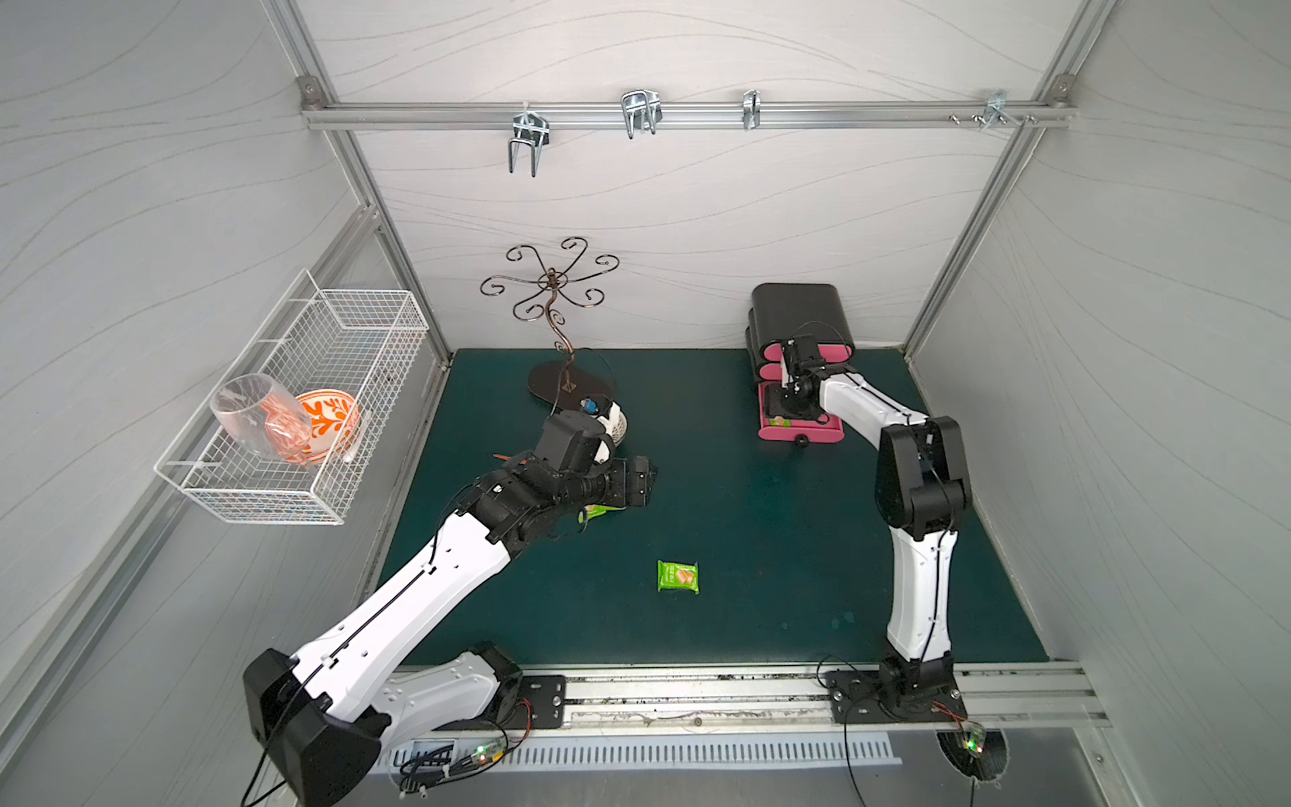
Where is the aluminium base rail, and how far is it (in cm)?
(602, 697), 76.5 cm
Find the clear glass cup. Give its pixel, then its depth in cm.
(280, 427), 56.7 cm
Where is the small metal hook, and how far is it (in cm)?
(750, 114), 80.3 cm
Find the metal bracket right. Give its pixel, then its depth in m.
(996, 111), 0.784 m
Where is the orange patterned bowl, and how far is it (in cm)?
(313, 428), 67.8 cm
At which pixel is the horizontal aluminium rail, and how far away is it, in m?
(316, 115), 0.788 m
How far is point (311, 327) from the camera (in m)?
0.760
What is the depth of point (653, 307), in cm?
118.2
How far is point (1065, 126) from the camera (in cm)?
81.8
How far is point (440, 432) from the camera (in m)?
1.101
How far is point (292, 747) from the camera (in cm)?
36.9
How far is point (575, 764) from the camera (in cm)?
70.6
